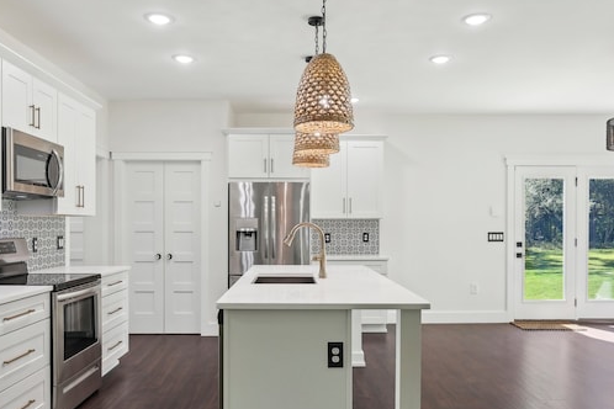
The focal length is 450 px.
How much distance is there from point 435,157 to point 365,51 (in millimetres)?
2455

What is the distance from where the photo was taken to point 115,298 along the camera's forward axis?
3.62 metres

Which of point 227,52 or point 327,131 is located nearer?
point 327,131

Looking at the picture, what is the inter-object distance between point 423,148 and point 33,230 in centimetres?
440

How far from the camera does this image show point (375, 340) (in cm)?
482

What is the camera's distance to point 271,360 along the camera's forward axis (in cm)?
206

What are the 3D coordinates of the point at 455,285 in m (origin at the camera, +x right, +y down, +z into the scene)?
(1.88, 1.03, 5.72)

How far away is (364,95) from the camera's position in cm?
501

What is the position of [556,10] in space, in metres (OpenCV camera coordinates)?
(1.64, -1.27, 3.07)

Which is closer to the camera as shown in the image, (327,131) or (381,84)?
(327,131)

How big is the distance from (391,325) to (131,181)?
3545mm

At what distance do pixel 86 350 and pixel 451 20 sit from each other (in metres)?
3.40

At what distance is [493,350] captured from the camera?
4436 mm

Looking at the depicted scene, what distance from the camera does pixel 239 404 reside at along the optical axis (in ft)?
6.69

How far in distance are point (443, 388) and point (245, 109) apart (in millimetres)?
3818

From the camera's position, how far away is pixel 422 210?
5775 millimetres

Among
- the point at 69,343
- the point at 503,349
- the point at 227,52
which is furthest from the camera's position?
the point at 503,349

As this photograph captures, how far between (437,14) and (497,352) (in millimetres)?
3140

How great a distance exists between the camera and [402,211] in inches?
226

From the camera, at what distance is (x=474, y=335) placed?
504 centimetres

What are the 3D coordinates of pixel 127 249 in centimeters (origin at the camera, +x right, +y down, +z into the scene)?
(-205, 52, 509)

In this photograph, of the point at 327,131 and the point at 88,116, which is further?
the point at 88,116

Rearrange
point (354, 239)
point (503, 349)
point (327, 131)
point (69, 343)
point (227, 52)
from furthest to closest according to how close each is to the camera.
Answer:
1. point (354, 239)
2. point (503, 349)
3. point (227, 52)
4. point (69, 343)
5. point (327, 131)
